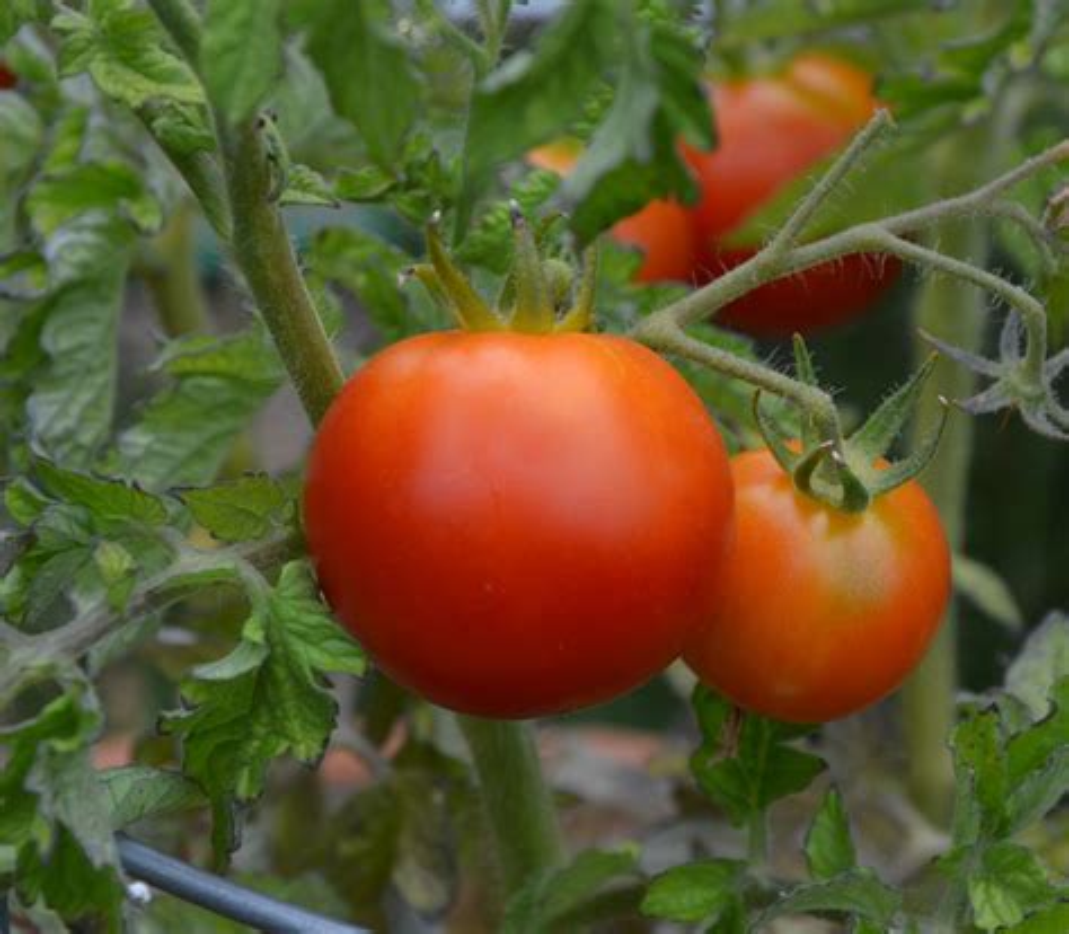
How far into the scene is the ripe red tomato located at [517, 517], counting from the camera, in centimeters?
48 centimeters
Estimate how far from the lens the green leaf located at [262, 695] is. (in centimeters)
50 centimeters
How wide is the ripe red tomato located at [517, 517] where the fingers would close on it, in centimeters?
7 centimeters
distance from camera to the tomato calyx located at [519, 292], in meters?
0.50 meters
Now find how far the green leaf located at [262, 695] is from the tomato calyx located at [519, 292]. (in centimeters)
8 centimeters
